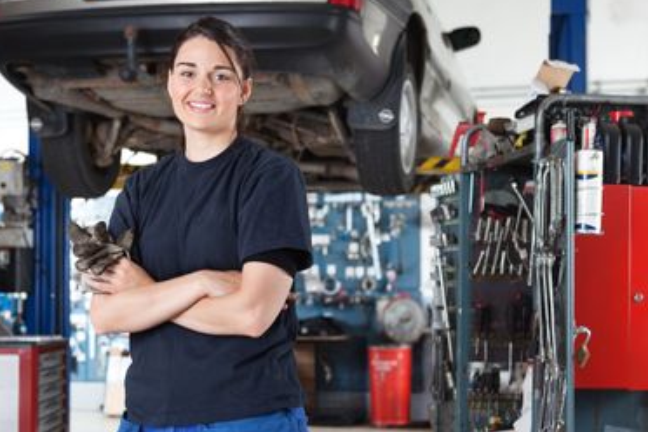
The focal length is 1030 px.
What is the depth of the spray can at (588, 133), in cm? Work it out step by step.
Opposite edges: (590, 118), (588, 149)
Real size ≈ 8.0 cm
Apparent size = √((590 − 588)² + (149 − 118)²) = 31 px
Depth = focal length × real size / apparent size = 1030 × 8.0 / 31 = 265.8 cm
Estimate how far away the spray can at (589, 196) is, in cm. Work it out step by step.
Opposite edges: (589, 149), (588, 234)
Real size ≈ 21.0 cm
Apparent size = √((589 − 588)² + (234 − 149)²) = 85 px
Depth = focal length × real size / apparent size = 1030 × 21.0 / 85 = 254.5 cm
